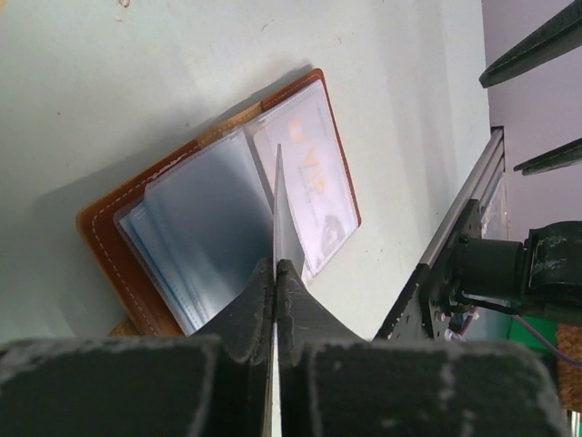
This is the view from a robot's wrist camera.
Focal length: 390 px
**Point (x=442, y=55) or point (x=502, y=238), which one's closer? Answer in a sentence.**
From the camera's viewpoint, the closer of point (x=502, y=238) and point (x=442, y=55) is point (x=442, y=55).

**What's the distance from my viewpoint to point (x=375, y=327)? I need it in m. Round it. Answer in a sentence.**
In camera coordinates, point (x=375, y=327) has a depth of 0.30 m.

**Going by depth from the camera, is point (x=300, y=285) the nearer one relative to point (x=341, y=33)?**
Yep.

